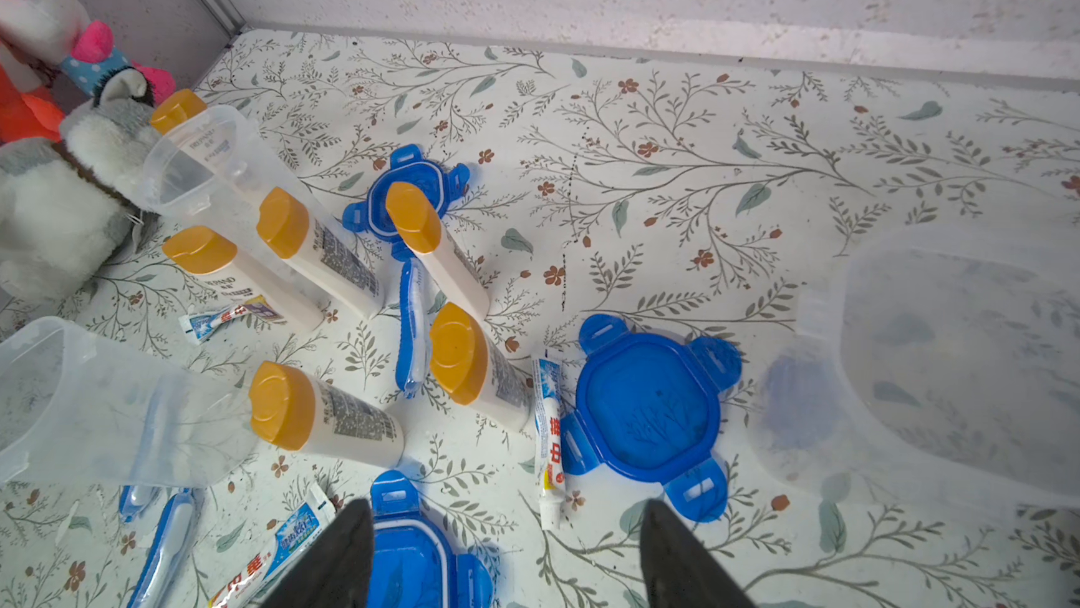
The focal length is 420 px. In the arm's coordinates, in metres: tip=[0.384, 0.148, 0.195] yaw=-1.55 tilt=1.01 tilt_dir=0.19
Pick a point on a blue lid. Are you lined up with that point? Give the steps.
Blue lid: at (642, 424)
Where the gripper would land if it went straight down: (588, 540)
Gap right in the image ≈ 0.039 m
Gap up in the image ≈ 0.060 m
Image right, in the arm's axes = (cos(yaw), sin(yaw)) = (cos(-1.55), sin(-1.55)) = (0.021, -1.000)
Image up, in the arm's axes = (-sin(yaw), cos(yaw)) = (1.000, 0.021)
Move = gap right × image right + gap up × image up = 0.039 × (0.021, -1.000) + 0.060 × (1.000, 0.021) = (0.061, -0.038) m
Target = tip + move = (0.384, 0.148) + (0.061, -0.038) = (0.445, 0.110) m
Distance to move = √(0.061² + (-0.038)²) = 0.072 m
Lined up (within 0.02 m)? 0.072 ≥ 0.02, so no
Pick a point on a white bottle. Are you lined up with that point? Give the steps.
White bottle: at (426, 236)
Where the gripper would land if it went straight down: (588, 540)
Gap right in the image ≈ -0.065 m
Gap up in the image ≈ 0.134 m
Image right, in the arm's axes = (cos(yaw), sin(yaw)) = (cos(-1.55), sin(-1.55)) = (0.021, -1.000)
Image up, in the arm's axes = (-sin(yaw), cos(yaw)) = (1.000, 0.021)
Move = gap right × image right + gap up × image up = -0.065 × (0.021, -1.000) + 0.134 × (1.000, 0.021) = (0.133, 0.068) m
Target = tip + move = (0.384, 0.148) + (0.133, 0.068) = (0.517, 0.216) m
Distance to move = √(0.133² + 0.068²) = 0.149 m
Lined up (within 0.02 m)? 0.149 ≥ 0.02, so no
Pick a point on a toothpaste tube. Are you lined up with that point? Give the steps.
Toothpaste tube: at (546, 371)
Where the gripper would land if it went straight down: (588, 540)
Gap right in the image ≈ -0.018 m
Gap up in the image ≈ 0.091 m
Image right, in the arm's axes = (cos(yaw), sin(yaw)) = (cos(-1.55), sin(-1.55)) = (0.021, -1.000)
Image up, in the arm's axes = (-sin(yaw), cos(yaw)) = (1.000, 0.021)
Move = gap right × image right + gap up × image up = -0.018 × (0.021, -1.000) + 0.091 × (1.000, 0.021) = (0.091, 0.020) m
Target = tip + move = (0.384, 0.148) + (0.091, 0.020) = (0.475, 0.168) m
Distance to move = √(0.091² + 0.020²) = 0.093 m
Lined up (within 0.02 m)? 0.093 ≥ 0.02, so no
